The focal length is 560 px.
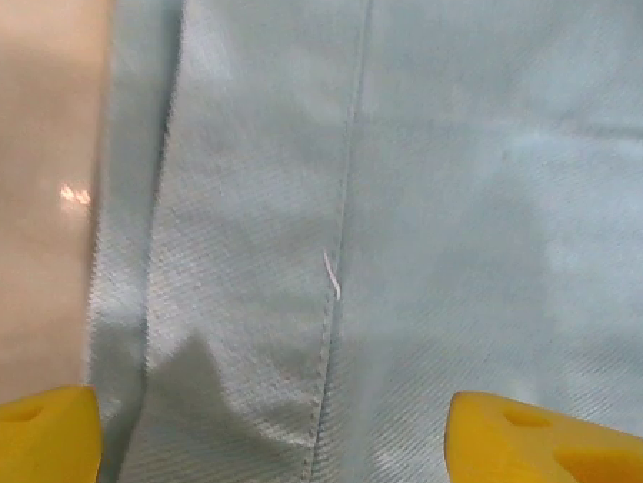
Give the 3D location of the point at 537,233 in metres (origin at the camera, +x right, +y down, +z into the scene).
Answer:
(0.060, -0.002, 0.162)

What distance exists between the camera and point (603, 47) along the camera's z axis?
0.533 ft

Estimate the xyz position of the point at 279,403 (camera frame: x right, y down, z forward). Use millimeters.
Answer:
(-9, 35, 124)

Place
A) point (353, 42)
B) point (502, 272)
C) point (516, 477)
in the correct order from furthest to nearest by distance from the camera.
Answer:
point (502, 272)
point (353, 42)
point (516, 477)

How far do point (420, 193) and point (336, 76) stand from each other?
3.7 cm

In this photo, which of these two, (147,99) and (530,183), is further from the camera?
(530,183)

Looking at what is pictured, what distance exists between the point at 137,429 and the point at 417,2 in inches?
4.70

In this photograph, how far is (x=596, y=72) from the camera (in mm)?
162

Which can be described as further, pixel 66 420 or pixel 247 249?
pixel 247 249

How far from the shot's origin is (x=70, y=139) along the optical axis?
0.365 ft

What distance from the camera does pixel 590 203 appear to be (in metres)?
0.17

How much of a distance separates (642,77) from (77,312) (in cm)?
16.6

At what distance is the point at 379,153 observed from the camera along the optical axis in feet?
0.45

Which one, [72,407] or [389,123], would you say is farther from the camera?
[389,123]

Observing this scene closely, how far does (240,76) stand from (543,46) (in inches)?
3.43

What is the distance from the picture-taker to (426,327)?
149 mm

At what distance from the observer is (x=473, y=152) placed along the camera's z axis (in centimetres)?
15.1

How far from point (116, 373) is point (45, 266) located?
2.7 centimetres

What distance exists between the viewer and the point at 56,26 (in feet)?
0.35

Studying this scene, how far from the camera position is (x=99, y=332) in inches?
4.56

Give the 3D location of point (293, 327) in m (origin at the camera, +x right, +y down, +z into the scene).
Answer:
(-0.006, 0.019, 0.126)

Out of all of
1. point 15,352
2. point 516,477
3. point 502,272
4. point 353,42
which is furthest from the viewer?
point 502,272
